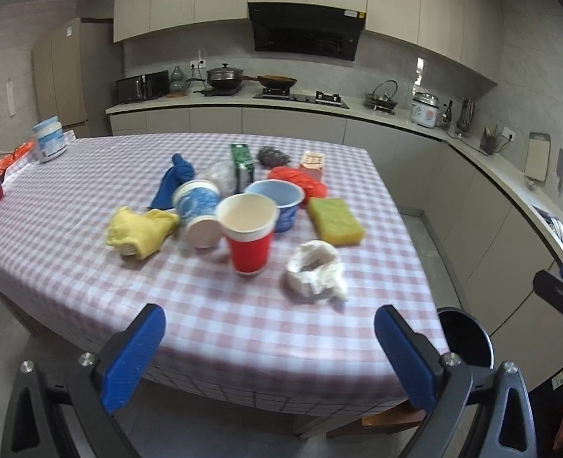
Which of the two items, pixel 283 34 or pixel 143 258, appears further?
pixel 283 34

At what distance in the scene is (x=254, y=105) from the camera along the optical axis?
1.664 m

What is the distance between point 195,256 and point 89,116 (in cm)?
229.5

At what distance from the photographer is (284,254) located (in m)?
0.325

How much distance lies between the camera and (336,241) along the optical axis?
0.341 meters

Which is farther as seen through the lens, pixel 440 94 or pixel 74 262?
pixel 440 94

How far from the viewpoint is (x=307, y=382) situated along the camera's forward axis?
19.7 cm

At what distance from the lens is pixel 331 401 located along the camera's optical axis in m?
0.207

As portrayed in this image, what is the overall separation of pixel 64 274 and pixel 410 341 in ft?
1.288

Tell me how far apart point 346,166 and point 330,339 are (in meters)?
0.459

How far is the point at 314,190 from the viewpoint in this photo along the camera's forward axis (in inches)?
16.11

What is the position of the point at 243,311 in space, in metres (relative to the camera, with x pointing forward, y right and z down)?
(0.249, -0.040, 0.087)

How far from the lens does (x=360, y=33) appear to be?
1.557 meters

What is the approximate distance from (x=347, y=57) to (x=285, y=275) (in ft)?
7.132

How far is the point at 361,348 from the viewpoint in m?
0.221

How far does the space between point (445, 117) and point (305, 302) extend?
237.4 cm

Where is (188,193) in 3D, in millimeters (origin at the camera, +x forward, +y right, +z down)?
(321, -126, -50)

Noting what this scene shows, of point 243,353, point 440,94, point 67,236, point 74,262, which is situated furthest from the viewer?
point 440,94

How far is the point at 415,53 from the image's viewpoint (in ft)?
5.274

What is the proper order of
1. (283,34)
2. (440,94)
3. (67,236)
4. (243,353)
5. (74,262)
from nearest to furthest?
(243,353) < (74,262) < (67,236) < (283,34) < (440,94)

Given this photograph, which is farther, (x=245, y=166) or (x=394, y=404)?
(x=245, y=166)

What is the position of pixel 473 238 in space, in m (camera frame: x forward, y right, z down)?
(1.262, 1.258, 0.052)

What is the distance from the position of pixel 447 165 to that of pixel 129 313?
2101mm
